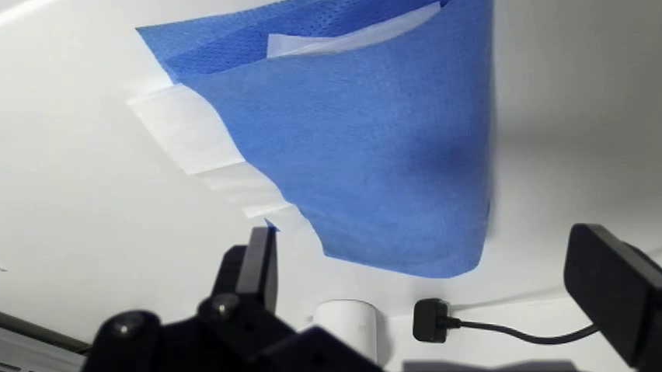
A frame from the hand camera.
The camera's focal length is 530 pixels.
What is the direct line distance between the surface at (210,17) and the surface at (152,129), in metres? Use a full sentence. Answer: Measured point to point, the surface at (210,17) and the surface at (152,129) are 0.117 m apart.
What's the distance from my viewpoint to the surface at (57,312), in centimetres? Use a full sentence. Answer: In this image, the depth of the surface at (57,312) is roughly 72.2 cm.
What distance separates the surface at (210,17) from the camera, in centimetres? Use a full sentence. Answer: Relative to the camera, the surface at (210,17) sits at a depth of 29.0 cm.
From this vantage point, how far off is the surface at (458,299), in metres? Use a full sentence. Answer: The surface at (458,299) is at a depth of 0.655 m.
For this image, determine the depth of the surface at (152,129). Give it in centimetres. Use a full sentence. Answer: The surface at (152,129) is at a depth of 37.5 cm.
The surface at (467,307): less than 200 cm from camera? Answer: yes
